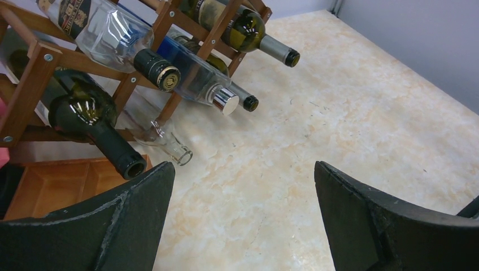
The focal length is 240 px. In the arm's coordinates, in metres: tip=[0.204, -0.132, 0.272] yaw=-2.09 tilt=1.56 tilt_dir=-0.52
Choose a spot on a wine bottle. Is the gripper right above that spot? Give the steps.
Wine bottle: pixel (245, 36)
Going straight down, the gripper lands at: (229, 264)
Offset right in the picture ≈ 0.010 m
Offset up in the picture ≈ 0.331 m
Picture right, in the arm's axes = (cos(yaw), sin(yaw)) = (cos(-2.09), sin(-2.09)) = (-0.496, -0.868)
Picture up, in the arm's axes = (-sin(yaw), cos(yaw)) = (0.868, -0.496)
Move = offset right × picture right + offset up × picture up = 0.010 × (-0.496, -0.868) + 0.331 × (0.868, -0.496) = (0.282, -0.173) m
Goal = tip + move = (0.204, -0.132) + (0.282, -0.173) = (0.486, -0.305) m
Length of the move = √(0.282² + (-0.173)²) = 0.331 m
Lined up (within 0.02 m)? 0.331 ≥ 0.02, so no
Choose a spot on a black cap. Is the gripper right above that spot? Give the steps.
Black cap: pixel (152, 65)
Going straight down, the gripper lands at: (229, 264)
Offset right in the picture ≈ -0.092 m
Offset up in the picture ≈ 0.135 m
Picture right, in the arm's axes = (cos(yaw), sin(yaw)) = (cos(-2.09), sin(-2.09)) = (-0.496, -0.868)
Picture up, in the arm's axes = (-sin(yaw), cos(yaw)) = (0.868, -0.496)
Move = offset right × picture right + offset up × picture up = -0.092 × (-0.496, -0.868) + 0.135 × (0.868, -0.496) = (0.163, 0.013) m
Goal = tip + move = (0.204, -0.132) + (0.163, 0.013) = (0.367, -0.119) m
Length of the move = √(0.163² + 0.013²) = 0.164 m
Lined up (within 0.02 m)? 0.164 ≥ 0.02, so no
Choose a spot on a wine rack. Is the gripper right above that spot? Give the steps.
Wine rack: pixel (22, 126)
Going straight down, the gripper lands at: (229, 264)
Offset right in the picture ≈ -0.240 m
Offset up in the picture ≈ 0.097 m
Picture right, in the arm's axes = (cos(yaw), sin(yaw)) = (cos(-2.09), sin(-2.09)) = (-0.496, -0.868)
Picture up, in the arm's axes = (-sin(yaw), cos(yaw)) = (0.868, -0.496)
Move = offset right × picture right + offset up × picture up = -0.240 × (-0.496, -0.868) + 0.097 × (0.868, -0.496) = (0.203, 0.160) m
Goal = tip + move = (0.204, -0.132) + (0.203, 0.160) = (0.407, 0.028) m
Length of the move = √(0.203² + 0.160²) = 0.258 m
Lined up (within 0.02 m)? 0.258 ≥ 0.02, so no
